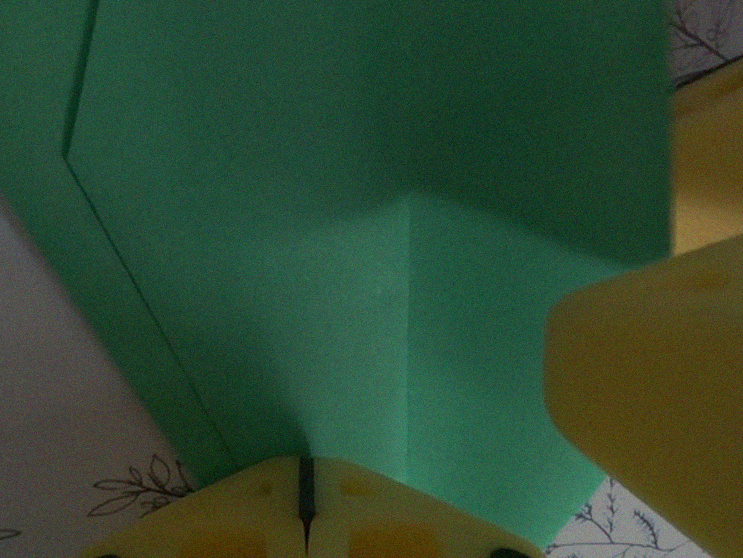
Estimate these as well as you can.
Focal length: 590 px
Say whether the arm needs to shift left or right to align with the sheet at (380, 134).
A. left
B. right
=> B
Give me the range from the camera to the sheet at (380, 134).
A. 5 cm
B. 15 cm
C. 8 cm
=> C
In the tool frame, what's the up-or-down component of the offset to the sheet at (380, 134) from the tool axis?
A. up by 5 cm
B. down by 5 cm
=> A
